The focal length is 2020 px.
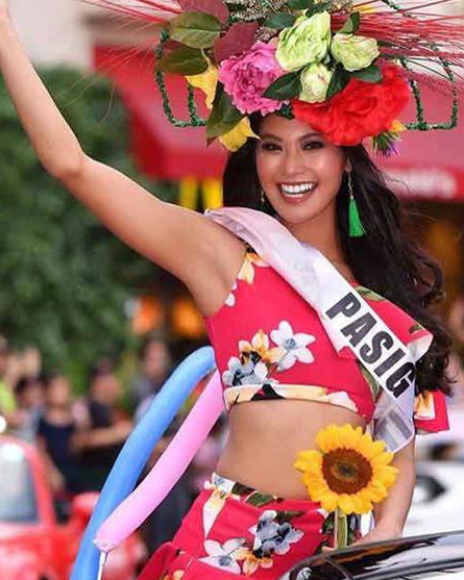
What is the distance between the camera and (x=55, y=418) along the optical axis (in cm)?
1330

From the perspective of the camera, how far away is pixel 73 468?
13.1 metres

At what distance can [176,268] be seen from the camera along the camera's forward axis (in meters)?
4.05

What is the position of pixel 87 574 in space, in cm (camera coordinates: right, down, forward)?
(-30, 58, 413)

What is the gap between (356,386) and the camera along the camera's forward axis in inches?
159

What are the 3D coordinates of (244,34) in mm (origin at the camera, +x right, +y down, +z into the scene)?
(26, -536, 4246)

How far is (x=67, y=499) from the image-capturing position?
11.7m

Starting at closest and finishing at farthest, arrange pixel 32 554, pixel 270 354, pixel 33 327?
1. pixel 270 354
2. pixel 32 554
3. pixel 33 327

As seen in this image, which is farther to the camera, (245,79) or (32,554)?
(32,554)

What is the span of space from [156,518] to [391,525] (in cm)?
704

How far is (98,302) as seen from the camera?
668 inches

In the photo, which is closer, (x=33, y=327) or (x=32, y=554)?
(x=32, y=554)

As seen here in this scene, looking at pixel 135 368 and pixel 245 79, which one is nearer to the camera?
pixel 245 79

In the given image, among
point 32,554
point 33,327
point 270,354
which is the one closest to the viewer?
point 270,354

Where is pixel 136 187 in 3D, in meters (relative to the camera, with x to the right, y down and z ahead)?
(-0.19, -0.20, 3.97)

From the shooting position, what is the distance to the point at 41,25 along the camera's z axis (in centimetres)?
1698

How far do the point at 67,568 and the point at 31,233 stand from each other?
23.4 ft

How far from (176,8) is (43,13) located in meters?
12.8

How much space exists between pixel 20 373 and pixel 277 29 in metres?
10.5

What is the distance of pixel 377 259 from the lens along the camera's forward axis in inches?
172

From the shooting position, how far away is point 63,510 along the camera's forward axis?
33.9 feet

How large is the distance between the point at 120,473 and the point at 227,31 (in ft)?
3.15

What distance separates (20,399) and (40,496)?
4.27 metres
